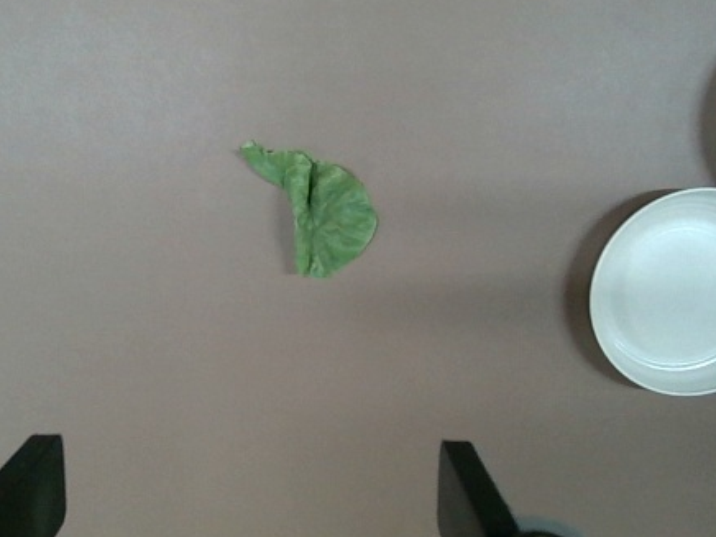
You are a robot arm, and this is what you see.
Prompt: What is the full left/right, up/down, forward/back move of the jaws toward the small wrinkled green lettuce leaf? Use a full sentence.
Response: The hand-frame displacement from the fingertips to the small wrinkled green lettuce leaf is 4.7 cm right, 4.5 cm up and 43.4 cm forward.

